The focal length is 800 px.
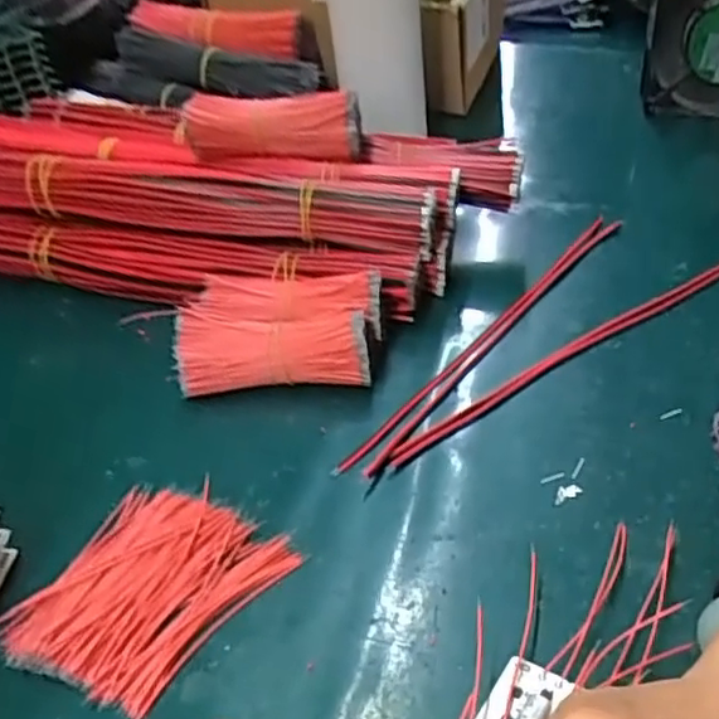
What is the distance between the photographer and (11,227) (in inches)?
22.26

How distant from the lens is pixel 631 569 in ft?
1.097

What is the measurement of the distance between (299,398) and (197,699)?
0.593ft

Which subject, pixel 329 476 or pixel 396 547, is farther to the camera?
pixel 329 476

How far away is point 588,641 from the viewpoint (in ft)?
1.009

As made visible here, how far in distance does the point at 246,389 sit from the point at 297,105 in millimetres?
185

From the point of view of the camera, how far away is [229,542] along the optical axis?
1.230 feet

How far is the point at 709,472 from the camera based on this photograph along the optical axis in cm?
37.6

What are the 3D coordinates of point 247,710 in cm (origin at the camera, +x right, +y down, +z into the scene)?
(-4.3, 13.8, 31.0)

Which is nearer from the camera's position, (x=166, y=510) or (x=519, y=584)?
(x=519, y=584)

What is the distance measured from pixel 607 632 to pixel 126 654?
196 millimetres

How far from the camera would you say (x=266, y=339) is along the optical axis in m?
0.458

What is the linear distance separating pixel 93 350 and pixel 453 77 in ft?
1.354

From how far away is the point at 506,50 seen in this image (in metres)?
0.874

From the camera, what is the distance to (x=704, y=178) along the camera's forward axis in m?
0.734

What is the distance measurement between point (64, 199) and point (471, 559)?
34.1cm

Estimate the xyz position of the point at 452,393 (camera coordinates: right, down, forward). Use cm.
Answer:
(5.3, 2.0, 44.7)

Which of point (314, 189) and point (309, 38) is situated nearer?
point (314, 189)

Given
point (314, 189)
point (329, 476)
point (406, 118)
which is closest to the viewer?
point (329, 476)

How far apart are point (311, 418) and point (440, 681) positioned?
17.7 centimetres

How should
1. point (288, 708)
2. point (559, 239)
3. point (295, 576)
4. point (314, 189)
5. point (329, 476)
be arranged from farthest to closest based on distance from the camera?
point (559, 239)
point (314, 189)
point (329, 476)
point (295, 576)
point (288, 708)

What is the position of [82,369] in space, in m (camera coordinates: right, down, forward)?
(-0.149, 0.011, 0.496)

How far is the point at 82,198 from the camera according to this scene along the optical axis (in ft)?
1.782
